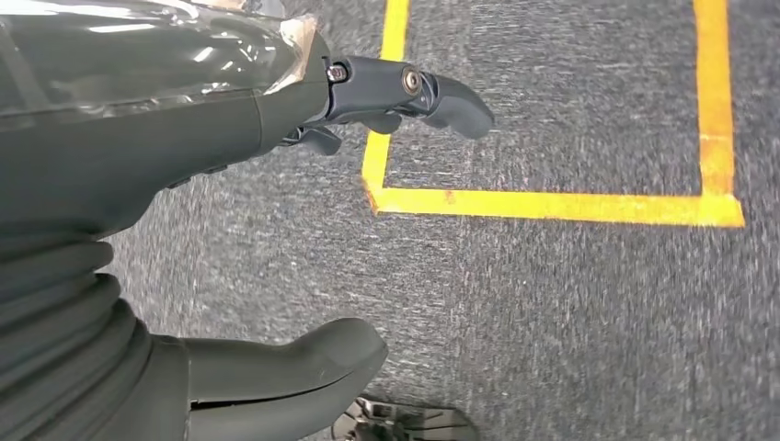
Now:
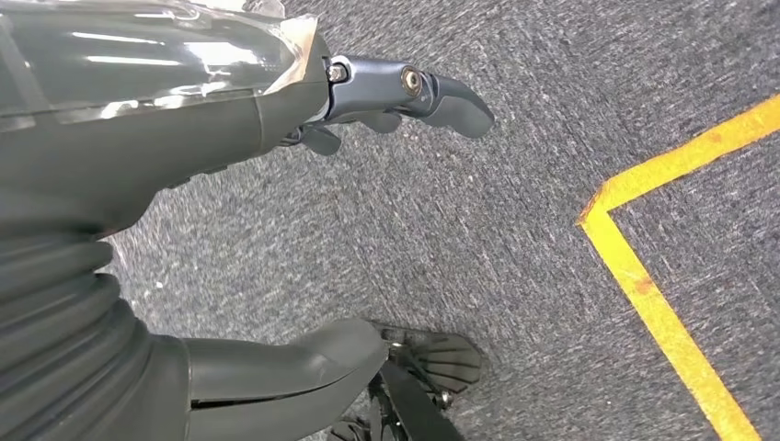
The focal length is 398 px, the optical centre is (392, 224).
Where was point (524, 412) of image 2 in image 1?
out of view
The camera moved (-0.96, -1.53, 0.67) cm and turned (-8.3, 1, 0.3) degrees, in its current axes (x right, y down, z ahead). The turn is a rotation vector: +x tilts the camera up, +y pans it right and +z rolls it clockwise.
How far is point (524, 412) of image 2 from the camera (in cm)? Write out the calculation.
In image 1: out of view, so can't triangulate
Depth by eye ≈ 49.5 cm
